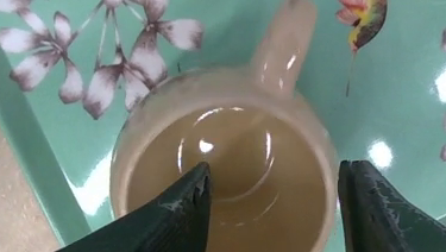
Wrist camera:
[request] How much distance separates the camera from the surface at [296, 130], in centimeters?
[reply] I'd say 20.1 cm.
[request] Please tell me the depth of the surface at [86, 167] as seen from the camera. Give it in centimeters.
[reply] Maybe 29.3 cm.
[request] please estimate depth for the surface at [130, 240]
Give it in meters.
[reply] That's 0.095 m.
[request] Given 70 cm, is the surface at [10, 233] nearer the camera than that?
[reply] yes
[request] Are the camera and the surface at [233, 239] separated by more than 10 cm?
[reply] yes
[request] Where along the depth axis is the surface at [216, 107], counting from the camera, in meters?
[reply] 0.202 m.
